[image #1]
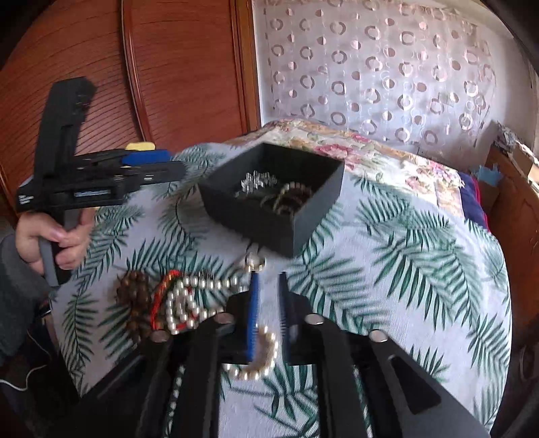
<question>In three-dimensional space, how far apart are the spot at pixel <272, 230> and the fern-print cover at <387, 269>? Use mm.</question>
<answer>126 millimeters</answer>
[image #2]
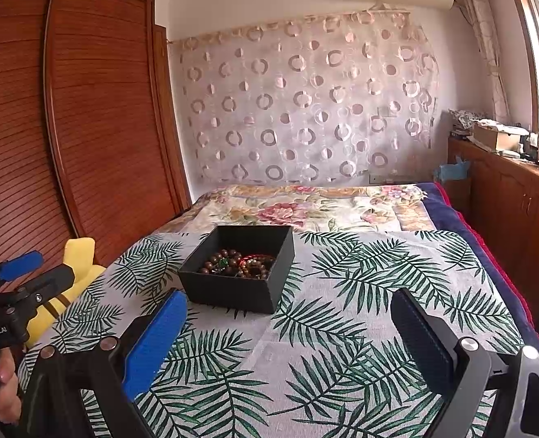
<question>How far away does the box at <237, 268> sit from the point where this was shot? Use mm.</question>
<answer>355 millimeters</answer>
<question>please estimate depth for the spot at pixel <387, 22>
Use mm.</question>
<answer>1437 millimeters</answer>
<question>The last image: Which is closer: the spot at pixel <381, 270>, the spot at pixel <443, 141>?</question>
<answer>the spot at pixel <381, 270></answer>
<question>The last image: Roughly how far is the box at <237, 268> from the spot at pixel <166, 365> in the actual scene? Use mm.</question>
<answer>171 millimeters</answer>
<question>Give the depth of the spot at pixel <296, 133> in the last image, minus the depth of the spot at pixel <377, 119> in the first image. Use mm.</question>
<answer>507 millimeters</answer>
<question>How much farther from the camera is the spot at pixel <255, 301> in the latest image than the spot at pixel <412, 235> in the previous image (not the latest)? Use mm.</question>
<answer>77 millimeters</answer>
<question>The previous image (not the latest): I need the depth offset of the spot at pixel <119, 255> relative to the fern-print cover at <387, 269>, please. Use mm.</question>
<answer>40 millimeters</answer>
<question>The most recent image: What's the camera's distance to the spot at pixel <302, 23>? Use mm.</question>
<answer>1637 millimeters</answer>
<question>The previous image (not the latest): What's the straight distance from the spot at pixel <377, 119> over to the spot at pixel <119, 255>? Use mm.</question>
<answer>2106 millimeters</answer>
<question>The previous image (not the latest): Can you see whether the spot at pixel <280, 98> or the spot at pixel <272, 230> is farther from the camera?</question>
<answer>the spot at pixel <280, 98></answer>
